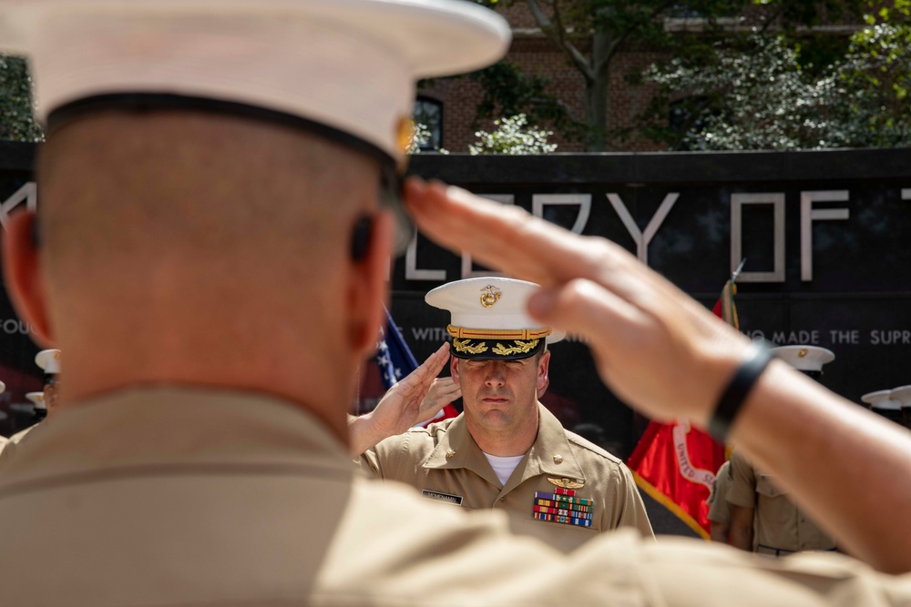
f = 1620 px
Judging by eye, the white dress cap at (490, 304) is 2.9 m from the camera.
The distance between the lens and the black wristband at (738, 391) is 0.9 m.
